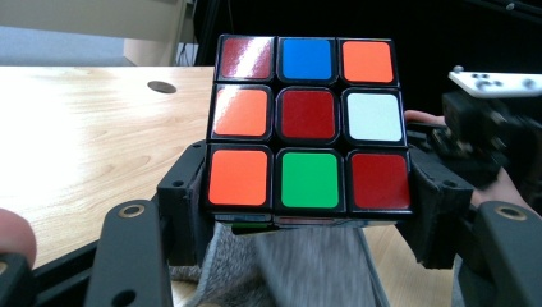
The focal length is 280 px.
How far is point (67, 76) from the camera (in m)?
0.40
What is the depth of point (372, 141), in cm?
8.9
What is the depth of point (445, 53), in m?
1.01
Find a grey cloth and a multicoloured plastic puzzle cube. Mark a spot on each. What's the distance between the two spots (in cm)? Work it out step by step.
Grey cloth: pixel (247, 271), depth ≈ 22.7 cm
Multicoloured plastic puzzle cube: pixel (307, 163), depth ≈ 8.7 cm
Gap in the image plane ≈ 9.9 cm
Depth gap = 22.7 - 8.7 = 14.0 cm
Total distance = √(gap in the image plane² + depth gap²) = √(9.9² + 14.0²) = 17.1 cm
